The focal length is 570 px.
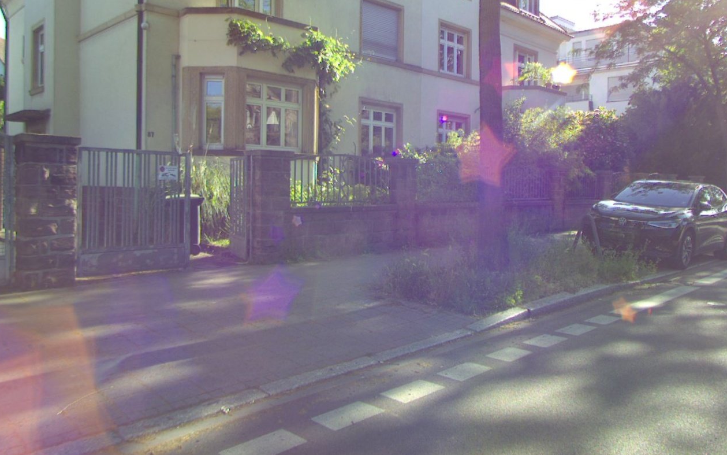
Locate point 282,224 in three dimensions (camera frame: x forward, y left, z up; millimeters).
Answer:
(9452, 1357, 53)

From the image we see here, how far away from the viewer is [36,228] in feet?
22.2

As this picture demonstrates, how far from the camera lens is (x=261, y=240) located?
924 cm

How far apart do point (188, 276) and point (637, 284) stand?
6813 mm

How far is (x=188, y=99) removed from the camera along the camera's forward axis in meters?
13.0

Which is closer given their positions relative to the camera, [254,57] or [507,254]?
[507,254]

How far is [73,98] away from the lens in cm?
1555

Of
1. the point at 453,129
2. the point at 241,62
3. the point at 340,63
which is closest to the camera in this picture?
the point at 241,62

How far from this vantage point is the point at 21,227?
678 centimetres

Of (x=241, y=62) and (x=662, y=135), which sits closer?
(x=241, y=62)

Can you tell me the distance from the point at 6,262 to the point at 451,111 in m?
16.7

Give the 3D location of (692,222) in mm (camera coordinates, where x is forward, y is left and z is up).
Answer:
(10951, -6088, 115)

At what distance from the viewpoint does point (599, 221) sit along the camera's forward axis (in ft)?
32.5

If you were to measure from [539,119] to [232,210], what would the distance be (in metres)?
14.5

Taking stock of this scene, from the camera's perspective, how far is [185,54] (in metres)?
13.0

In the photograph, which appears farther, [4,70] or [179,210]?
[4,70]

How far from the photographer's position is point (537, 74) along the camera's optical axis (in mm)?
23361

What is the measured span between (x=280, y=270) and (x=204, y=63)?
6691mm

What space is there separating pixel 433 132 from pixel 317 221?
1128 cm

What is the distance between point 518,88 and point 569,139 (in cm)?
326

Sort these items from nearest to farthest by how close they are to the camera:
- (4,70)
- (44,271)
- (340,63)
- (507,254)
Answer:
(44,271) → (507,254) → (340,63) → (4,70)

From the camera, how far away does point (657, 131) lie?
88.5ft

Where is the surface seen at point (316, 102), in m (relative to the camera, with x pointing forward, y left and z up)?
(15.41, 1.30, 3.29)
